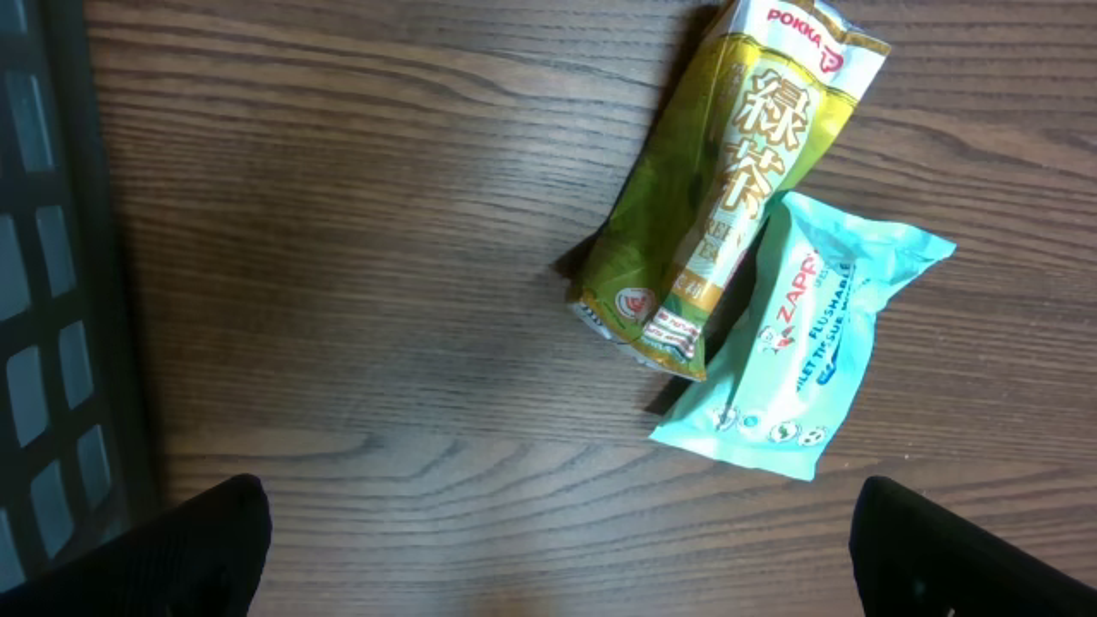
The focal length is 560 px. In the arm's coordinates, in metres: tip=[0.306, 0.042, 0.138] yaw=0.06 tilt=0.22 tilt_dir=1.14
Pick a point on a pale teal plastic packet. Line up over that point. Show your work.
Pale teal plastic packet: pixel (756, 419)
Where the gripper would land: (512, 298)
Gap right in the picture ~ 0.100 m
Gap up in the picture ~ -0.046 m
Picture right, in the arm's axes = (cos(yaw), sin(yaw)) = (cos(0.06), sin(0.06)) = (0.998, 0.060)
Picture up, in the arm's axes = (-sin(yaw), cos(yaw)) = (-0.060, 0.998)
Move = gap right * picture right + gap up * picture up = 0.100 * (0.998, 0.060) + (-0.046) * (-0.060, 0.998) = (0.103, -0.040) m
Target = tip + move = (0.306, 0.042) + (0.103, -0.040) = (0.409, 0.002) m
Distance to move = sqrt(0.103**2 + (-0.040)**2) = 0.110 m
Lined up to begin with (within 0.02 m)? 0.110 >= 0.02, so no
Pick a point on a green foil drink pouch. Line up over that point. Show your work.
Green foil drink pouch: pixel (782, 69)
Where the gripper would land: (512, 298)
Gap right in the picture ~ 0.081 m
Gap up in the picture ~ 0.086 m
Picture right, in the arm's axes = (cos(yaw), sin(yaw)) = (cos(0.06), sin(0.06)) = (0.998, 0.060)
Picture up, in the arm's axes = (-sin(yaw), cos(yaw)) = (-0.060, 0.998)
Move = gap right * picture right + gap up * picture up = 0.081 * (0.998, 0.060) + 0.086 * (-0.060, 0.998) = (0.076, 0.091) m
Target = tip + move = (0.306, 0.042) + (0.076, 0.091) = (0.382, 0.133) m
Distance to move = sqrt(0.076**2 + 0.091**2) = 0.119 m
Lined up to begin with (within 0.02 m)? 0.119 >= 0.02, so no
